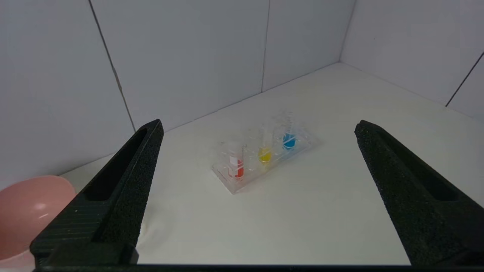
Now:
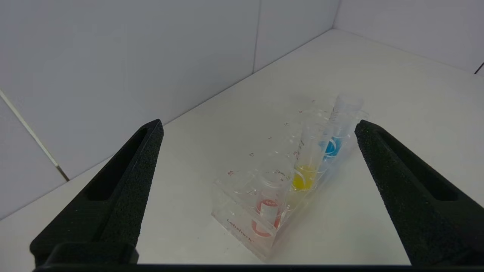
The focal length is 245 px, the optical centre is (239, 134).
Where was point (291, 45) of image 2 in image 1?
[297, 72]
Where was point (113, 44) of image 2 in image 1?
[172, 70]
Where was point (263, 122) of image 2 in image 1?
[258, 124]
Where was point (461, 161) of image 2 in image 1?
hidden
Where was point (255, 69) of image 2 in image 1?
[265, 88]
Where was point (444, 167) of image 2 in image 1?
hidden
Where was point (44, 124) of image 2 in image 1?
[134, 108]
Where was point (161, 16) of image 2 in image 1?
[199, 55]
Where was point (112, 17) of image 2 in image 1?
[173, 57]
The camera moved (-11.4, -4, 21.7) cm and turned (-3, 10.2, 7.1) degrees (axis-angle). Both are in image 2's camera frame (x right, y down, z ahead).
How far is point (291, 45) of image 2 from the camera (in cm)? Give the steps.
Match in image 1: (297, 72)
Lens distortion: small
Without the rotation = (297, 72) rotated by (3, -10.2, -7.1) degrees = (244, 56)
Disparity in x = 244 - 291 = -47 px
Pixels from centre = 244 - 239 = 5 px
Depth = (focal length * move right - pixels from centre * move ahead) / disparity = (245 * (-11.4) - 5 * 21.7) / (-47) = (-2793 - 108.5) / (-47) = -2901.5 / (-47) = 61.7 cm
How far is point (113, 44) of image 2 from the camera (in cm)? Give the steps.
Match in image 1: (172, 70)
Lens distortion: small
Without the rotation = (172, 70) rotated by (3, -10.2, -7.1) degrees = (112, 63)
Disparity in y = 63 - 44 = 19 px
Pixels from centre = 63 - 134 = -71 px
Depth = (focal length * move down - pixels from centre * move ahead) / disparity = (245 * (-4) - (-71) * 21.7) / 19 = (-980 - (-1540.7)) / 19 = 560.7 / 19 = 29.5 cm
